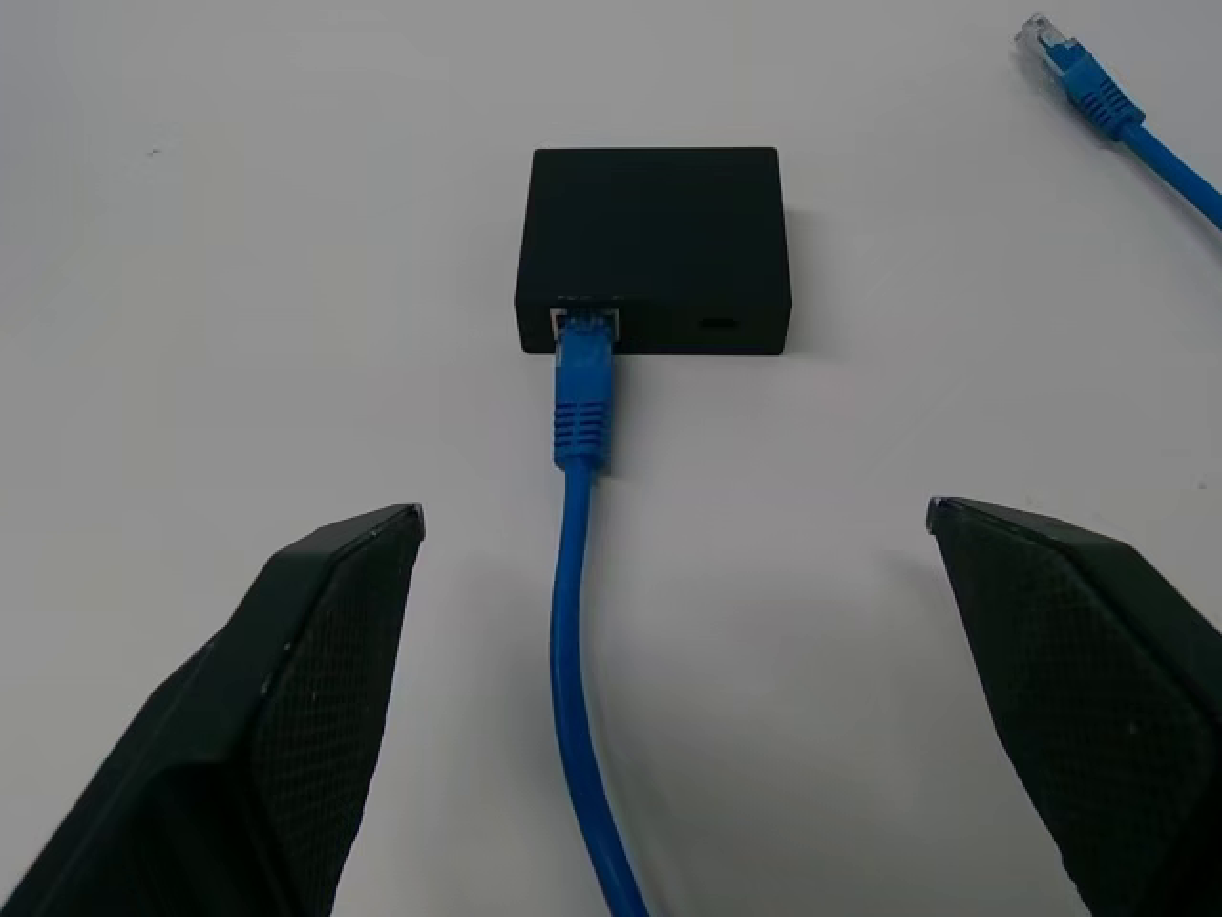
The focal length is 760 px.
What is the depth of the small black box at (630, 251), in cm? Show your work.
Real size ≈ 5.1 cm
Opposite edges: (522, 251), (785, 251)
Apparent size = 785 − 522 = 263 px
Depth = focal length × real size ÷ apparent size = 760 × 5.1 ÷ 263 = 14.7 cm
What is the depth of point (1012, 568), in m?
0.082
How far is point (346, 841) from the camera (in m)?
0.073
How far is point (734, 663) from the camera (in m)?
0.120
